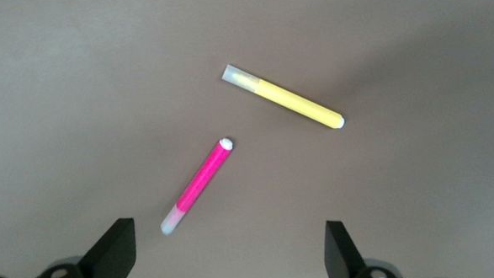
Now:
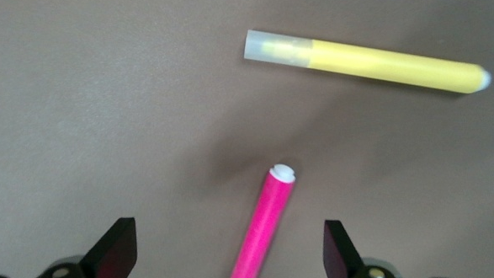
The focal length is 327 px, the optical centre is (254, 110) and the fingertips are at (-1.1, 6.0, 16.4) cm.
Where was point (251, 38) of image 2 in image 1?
[228, 69]
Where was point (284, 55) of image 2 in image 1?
[243, 83]
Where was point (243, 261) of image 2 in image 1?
[193, 185]
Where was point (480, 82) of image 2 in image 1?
[339, 124]
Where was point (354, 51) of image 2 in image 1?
[281, 91]
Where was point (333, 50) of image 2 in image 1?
[269, 88]
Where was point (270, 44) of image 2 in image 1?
[237, 75]
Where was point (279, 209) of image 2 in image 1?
[219, 162]
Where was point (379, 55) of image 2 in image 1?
[293, 97]
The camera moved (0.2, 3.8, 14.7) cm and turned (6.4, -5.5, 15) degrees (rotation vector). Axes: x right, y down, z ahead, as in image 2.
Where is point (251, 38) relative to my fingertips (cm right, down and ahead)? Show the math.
Match in image 1: (228, 69)
Lens distortion: small
With the camera's turn undone = (228, 69) rotated by (-6.4, 5.5, -15) degrees = (254, 109)
Shift in y = 109 - 38 = 71 px
Pixels from centre = 109 - 110 = -1 px
Depth = (focal length * move down - pixels from centre * move ahead) / shift = (327 * 3.8 - (-1) * 14.7) / 71 = (1242.6 - (-14.7)) / 71 = 1257.3 / 71 = 17.7 cm
Right of the camera = (x - centre x) * depth / focal length = (251 - 254) * 17.7 / 327 = -0.2 cm
Down from the camera = (y - centre y) * depth / focal length = (38 - 110) * 17.7 / 327 = -3.9 cm
From the fingertips = (right, down, depth) - fingertips = (-0.2, -3.9, 17.7) - (-1.1, 6.0, 16.4) = (0.9, -9.9, 1.3) cm
If I closed now, would that point be between the fingertips? no
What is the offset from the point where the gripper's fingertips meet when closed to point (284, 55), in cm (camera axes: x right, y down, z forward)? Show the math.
Match in image 1: (243, 83)
Lens distortion: small
With the camera's turn undone = (243, 83) rotated by (-6.4, 5.5, -15) degrees = (272, 119)
Shift in y = 119 - 55 = 64 px
Pixels from centre = 119 - 110 = 9 px
Depth = (focal length * move down - pixels from centre * move ahead) / shift = (327 * 3.8 - 9 * 14.7) / 64 = (1242.6 - 132.3) / 64 = 1110.3 / 64 = 17.3 cm
Right of the camera = (x - centre x) * depth / focal length = (284 - 254) * 17.3 / 327 = 1.6 cm
Down from the camera = (y - centre y) * depth / focal length = (55 - 110) * 17.3 / 327 = -2.9 cm
From the fingertips = (right, down, depth) - fingertips = (1.6, -2.9, 17.3) - (-1.1, 6.0, 16.4) = (2.7, -8.9, 0.9) cm
If I closed now, would that point be between the fingertips? no
